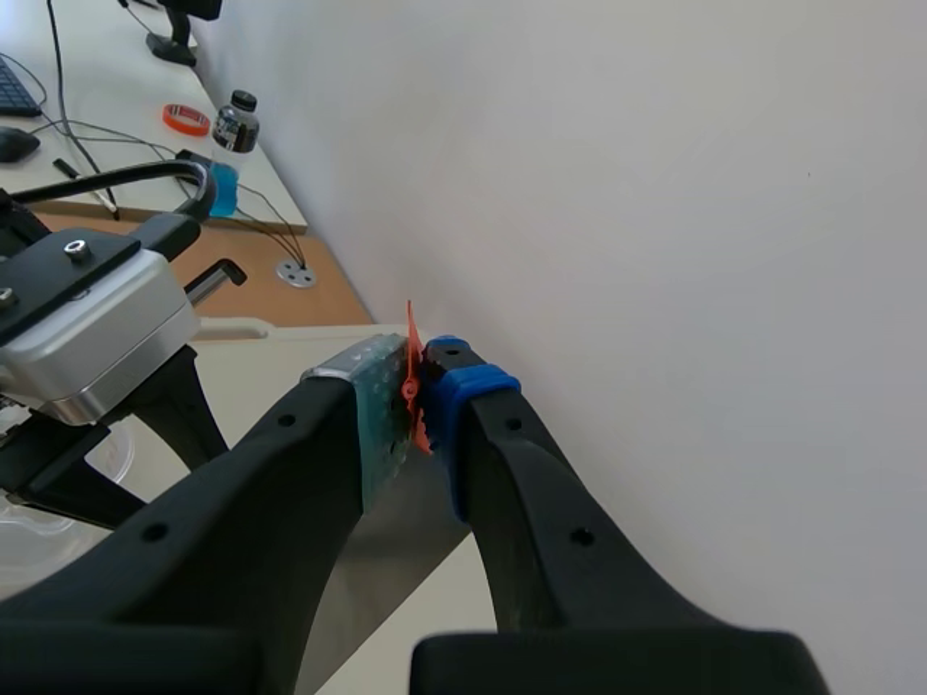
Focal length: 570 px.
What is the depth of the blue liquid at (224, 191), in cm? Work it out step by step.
True size ~ 9.2 cm
Opposite edges: (224, 164), (224, 216)
Size in pixels = 216 - 164 = 52 px
Depth = focal length * true size / size in pixels = 570 * 9.2 / 52 = 100.8 cm
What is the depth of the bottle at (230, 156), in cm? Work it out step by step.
True size ~ 22.6 cm
Opposite edges: (218, 217), (243, 92)
Size in pixels = sqrt((243 - 218)**2 + (217 - 92)**2) = 127 px
Depth = focal length * true size / size in pixels = 570 * 22.6 / 127 = 101.4 cm
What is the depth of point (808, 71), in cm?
53.1
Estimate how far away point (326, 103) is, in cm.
110.5
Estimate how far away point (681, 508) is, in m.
0.651
